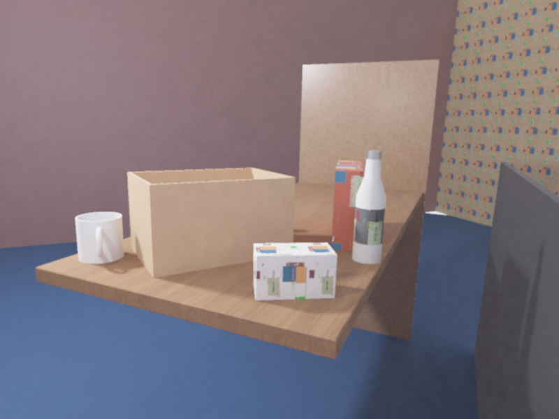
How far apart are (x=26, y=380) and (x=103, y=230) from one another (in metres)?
1.21

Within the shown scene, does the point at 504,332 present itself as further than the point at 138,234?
Yes

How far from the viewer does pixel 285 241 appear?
0.85 meters

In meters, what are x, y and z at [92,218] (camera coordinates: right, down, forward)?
(-0.395, 0.020, 0.835)

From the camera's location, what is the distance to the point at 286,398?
4.904ft

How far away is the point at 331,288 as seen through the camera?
64.5 cm

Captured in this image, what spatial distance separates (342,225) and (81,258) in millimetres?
549

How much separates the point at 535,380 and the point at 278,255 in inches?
20.88

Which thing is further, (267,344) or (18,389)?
(267,344)

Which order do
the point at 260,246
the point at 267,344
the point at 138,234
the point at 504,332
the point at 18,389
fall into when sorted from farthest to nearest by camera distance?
1. the point at 267,344
2. the point at 18,389
3. the point at 504,332
4. the point at 138,234
5. the point at 260,246

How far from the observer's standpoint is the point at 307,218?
3.993 ft

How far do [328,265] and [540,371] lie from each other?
42.6 centimetres

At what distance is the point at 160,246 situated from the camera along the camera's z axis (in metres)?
0.71

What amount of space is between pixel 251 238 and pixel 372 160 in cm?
28.9

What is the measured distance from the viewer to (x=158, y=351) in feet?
5.84

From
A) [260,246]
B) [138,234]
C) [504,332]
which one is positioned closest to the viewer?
[260,246]

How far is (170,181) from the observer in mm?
895

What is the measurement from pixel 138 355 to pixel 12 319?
0.81 metres

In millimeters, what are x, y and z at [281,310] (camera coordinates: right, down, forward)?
(4, 154, 602)

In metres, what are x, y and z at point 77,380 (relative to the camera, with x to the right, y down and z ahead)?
(-0.798, 0.679, 1.565)

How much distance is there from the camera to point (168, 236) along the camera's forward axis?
71.6 cm

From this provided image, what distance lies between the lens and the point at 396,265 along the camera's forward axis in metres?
1.89

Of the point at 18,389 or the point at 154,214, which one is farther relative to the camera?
the point at 18,389
